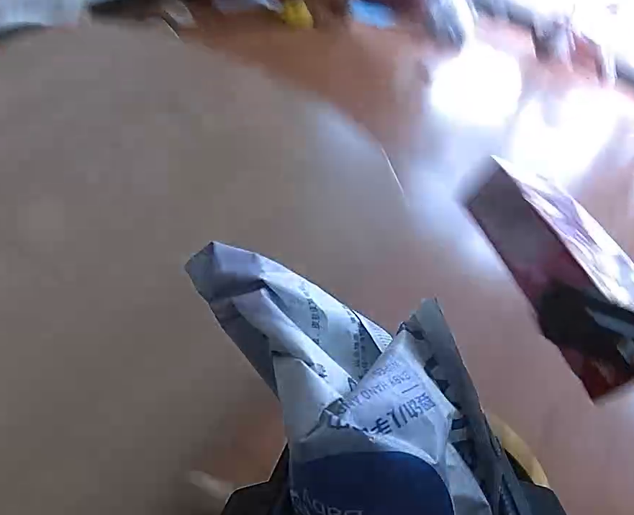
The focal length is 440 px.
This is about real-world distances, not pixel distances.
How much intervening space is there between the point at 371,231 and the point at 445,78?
1568 millimetres

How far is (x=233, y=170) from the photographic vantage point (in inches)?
9.55

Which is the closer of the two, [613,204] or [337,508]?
[337,508]

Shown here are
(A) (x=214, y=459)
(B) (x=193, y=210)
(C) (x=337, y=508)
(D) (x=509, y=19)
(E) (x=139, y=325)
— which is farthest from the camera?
(D) (x=509, y=19)

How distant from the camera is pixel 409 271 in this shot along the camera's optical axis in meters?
0.835

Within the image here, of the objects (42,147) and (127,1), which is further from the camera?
(127,1)

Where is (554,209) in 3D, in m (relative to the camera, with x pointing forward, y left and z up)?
(0.143, -0.084, 0.020)

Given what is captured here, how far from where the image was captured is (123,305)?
175mm

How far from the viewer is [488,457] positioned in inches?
3.19

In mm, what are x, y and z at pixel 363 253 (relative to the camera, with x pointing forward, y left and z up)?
(214, -22, 2)

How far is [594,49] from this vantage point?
219.2 centimetres

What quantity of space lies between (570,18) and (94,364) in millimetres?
3022

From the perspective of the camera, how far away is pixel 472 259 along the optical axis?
2.902 ft

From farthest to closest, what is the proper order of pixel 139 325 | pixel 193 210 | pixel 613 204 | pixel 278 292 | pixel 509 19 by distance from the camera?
pixel 509 19, pixel 613 204, pixel 193 210, pixel 139 325, pixel 278 292

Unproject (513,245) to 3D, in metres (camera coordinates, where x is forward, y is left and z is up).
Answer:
(0.141, -0.066, 0.006)

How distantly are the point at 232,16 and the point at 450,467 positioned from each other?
2.048 meters

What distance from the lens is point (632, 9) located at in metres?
1.886

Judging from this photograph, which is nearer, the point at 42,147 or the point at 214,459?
the point at 214,459

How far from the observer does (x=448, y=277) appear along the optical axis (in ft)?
2.753

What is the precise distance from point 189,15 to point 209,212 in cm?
174.2

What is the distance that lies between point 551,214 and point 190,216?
162mm

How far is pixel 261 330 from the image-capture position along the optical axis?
0.094m

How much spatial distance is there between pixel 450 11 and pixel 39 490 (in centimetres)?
230.9
